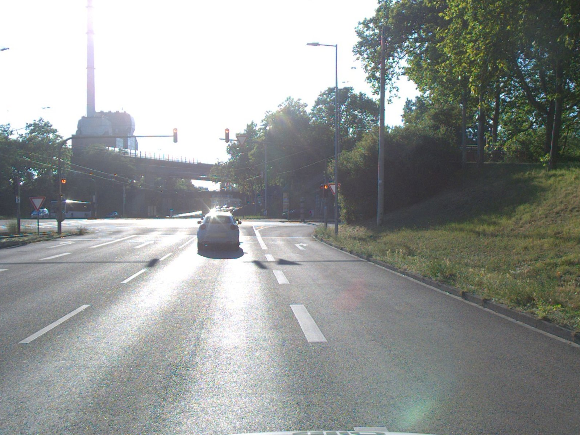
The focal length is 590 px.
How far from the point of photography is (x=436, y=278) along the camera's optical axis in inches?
536

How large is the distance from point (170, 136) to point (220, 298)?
27.9 metres

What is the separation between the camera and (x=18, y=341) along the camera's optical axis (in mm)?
7074

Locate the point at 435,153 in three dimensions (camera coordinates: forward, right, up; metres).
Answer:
(37.80, 9.50, 3.95)

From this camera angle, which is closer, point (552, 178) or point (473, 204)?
point (552, 178)

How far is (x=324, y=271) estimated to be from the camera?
1589 centimetres

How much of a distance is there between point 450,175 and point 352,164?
7.16m

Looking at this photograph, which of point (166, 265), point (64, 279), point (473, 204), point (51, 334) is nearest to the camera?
point (51, 334)

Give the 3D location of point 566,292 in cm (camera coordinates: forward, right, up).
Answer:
(1056, 504, -130)

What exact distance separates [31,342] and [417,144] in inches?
1306

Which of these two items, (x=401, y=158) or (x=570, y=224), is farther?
(x=401, y=158)

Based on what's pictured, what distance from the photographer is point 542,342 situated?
7.30 meters

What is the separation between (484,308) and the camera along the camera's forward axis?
10.0 m

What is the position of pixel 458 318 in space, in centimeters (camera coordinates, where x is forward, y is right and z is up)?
(895, 259, -148)

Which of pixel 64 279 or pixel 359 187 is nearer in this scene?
pixel 64 279

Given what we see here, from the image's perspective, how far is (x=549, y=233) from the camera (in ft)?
58.1

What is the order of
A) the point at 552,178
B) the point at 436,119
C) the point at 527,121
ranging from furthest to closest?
the point at 527,121
the point at 436,119
the point at 552,178

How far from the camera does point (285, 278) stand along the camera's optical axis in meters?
14.2

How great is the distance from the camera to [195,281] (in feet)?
43.2

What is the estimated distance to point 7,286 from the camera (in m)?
12.0

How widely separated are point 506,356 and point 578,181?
20272mm

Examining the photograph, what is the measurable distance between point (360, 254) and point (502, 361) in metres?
15.3

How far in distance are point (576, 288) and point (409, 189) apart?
26321 millimetres
